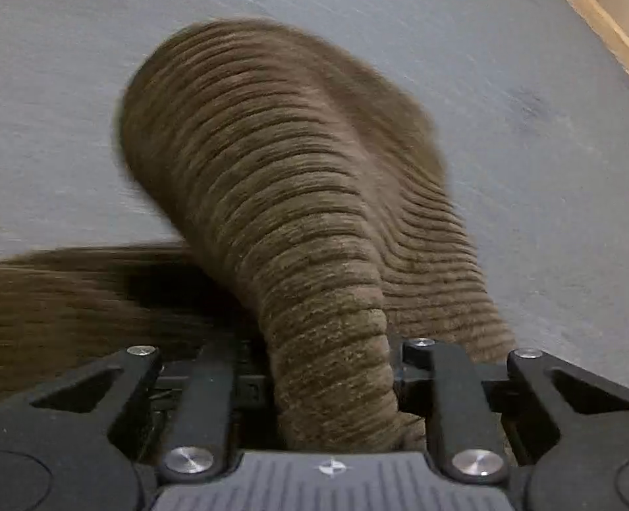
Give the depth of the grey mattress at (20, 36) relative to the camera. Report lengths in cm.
38.3 centimeters.
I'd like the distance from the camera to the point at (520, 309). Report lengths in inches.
16.9 inches.
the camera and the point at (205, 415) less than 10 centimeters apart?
Yes.
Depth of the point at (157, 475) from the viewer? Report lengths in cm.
6.5 centimeters.
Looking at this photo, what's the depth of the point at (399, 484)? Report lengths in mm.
62 millimeters.
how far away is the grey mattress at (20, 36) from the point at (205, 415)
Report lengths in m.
0.466 meters.
